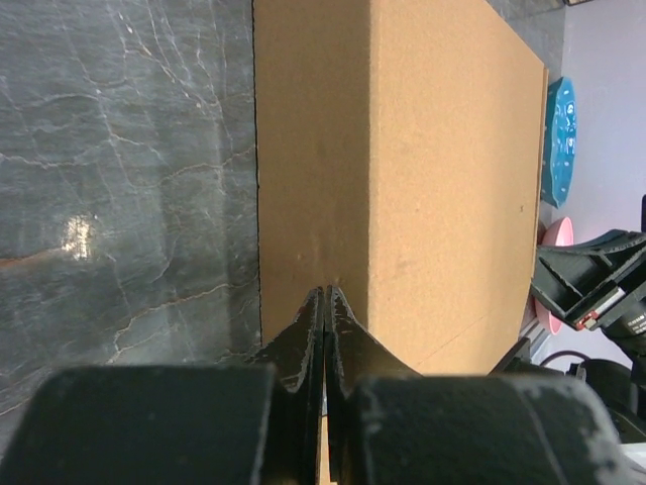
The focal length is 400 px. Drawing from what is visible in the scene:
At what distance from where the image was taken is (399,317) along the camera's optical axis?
16.5 centimetres

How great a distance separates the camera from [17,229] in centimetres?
11.2

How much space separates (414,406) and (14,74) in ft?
0.447

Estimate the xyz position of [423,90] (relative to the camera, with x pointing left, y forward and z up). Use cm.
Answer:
(-3.9, 16.3, 6.3)

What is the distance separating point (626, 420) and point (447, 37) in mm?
449

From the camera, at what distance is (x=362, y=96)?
0.135 metres

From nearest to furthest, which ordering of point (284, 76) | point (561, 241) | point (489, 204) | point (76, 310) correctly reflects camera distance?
1. point (76, 310)
2. point (284, 76)
3. point (489, 204)
4. point (561, 241)

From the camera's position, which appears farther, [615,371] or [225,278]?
[615,371]

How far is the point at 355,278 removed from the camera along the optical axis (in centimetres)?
14.6

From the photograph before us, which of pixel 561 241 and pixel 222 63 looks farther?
pixel 561 241

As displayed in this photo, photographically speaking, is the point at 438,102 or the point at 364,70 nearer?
the point at 364,70

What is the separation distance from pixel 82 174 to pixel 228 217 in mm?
58

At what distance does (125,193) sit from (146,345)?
56 mm

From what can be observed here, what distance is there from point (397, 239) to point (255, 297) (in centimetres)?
7.2

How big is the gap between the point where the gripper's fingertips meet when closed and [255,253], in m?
0.048

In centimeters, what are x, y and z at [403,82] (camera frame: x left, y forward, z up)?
(-2.8, 15.0, 6.1)

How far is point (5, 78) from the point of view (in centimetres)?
10.8

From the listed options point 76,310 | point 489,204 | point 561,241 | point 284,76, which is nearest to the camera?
point 76,310

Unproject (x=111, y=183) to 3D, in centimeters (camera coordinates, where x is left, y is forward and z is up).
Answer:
(7.3, 13.1, 2.0)

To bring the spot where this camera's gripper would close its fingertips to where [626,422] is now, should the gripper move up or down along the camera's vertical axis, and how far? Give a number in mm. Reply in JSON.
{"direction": "down", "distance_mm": 171}

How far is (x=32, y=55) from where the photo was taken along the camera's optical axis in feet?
0.367

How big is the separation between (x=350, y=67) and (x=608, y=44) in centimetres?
73.0

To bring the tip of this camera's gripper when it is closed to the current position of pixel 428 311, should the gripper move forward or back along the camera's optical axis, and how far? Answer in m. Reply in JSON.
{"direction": "forward", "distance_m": 0.039}

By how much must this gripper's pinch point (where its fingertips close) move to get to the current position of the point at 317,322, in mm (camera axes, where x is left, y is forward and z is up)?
(1, -43, -3)

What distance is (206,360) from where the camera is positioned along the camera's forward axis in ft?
0.543

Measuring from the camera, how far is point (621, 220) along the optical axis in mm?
668

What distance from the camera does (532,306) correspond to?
24.78 inches
